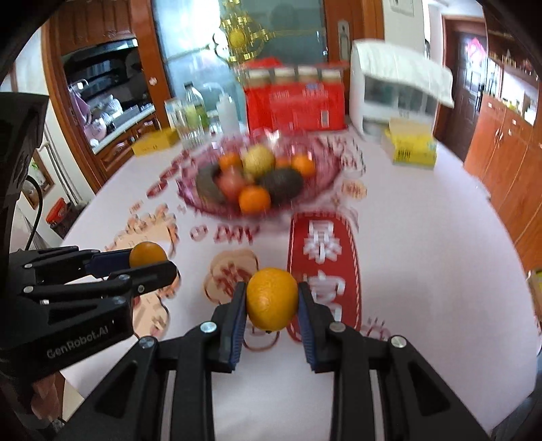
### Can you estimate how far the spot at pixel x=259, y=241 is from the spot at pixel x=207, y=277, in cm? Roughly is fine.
around 9 centimeters

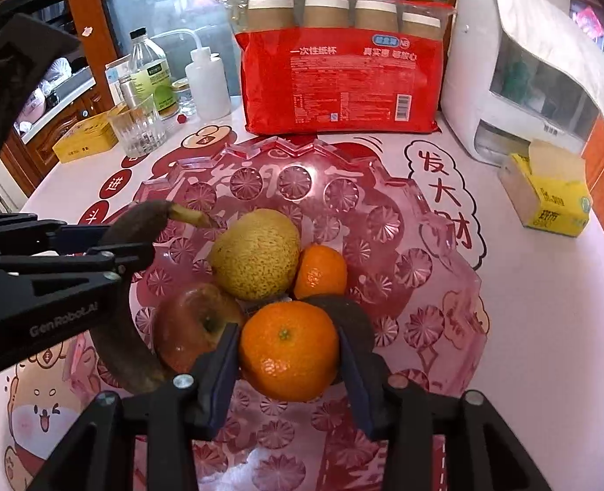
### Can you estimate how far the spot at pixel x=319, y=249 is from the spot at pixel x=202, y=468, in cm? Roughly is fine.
around 16 centimeters

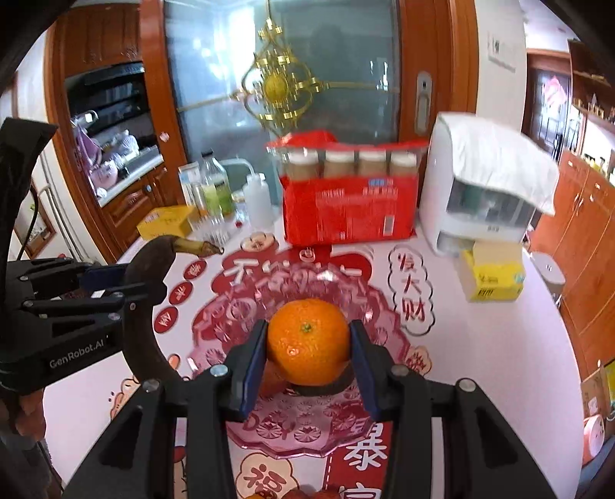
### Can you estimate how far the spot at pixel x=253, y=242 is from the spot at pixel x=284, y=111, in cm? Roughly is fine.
around 34 centimeters

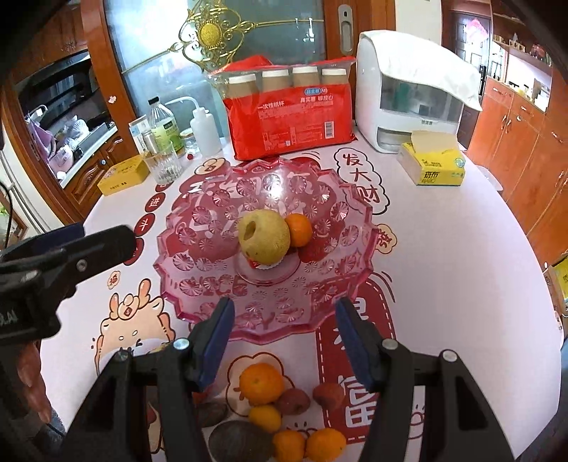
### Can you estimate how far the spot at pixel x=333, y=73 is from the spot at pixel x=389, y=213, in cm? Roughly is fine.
around 32 centimeters

